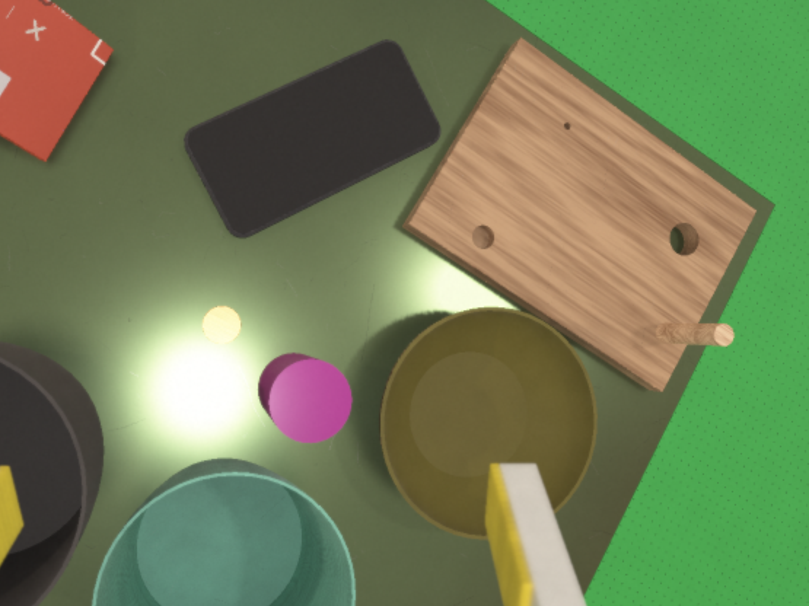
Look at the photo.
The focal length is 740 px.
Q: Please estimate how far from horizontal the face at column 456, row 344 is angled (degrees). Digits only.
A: 40
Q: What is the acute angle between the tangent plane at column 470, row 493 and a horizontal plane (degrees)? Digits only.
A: 41
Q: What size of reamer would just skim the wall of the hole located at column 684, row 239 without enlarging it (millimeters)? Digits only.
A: 21
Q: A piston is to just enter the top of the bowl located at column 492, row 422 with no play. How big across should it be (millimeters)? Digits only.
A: 126
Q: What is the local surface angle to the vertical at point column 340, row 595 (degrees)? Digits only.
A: 5
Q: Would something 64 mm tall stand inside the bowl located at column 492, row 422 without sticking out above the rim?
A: No
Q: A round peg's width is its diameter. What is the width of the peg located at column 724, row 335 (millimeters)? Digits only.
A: 13
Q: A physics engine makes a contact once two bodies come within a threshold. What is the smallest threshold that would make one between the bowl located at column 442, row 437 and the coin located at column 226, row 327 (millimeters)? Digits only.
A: 89
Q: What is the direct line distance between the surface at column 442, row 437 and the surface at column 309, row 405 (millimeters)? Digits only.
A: 112
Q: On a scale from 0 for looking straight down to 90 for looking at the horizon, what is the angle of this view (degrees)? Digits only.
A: 16
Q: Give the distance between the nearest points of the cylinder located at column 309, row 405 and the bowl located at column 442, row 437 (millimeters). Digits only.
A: 23
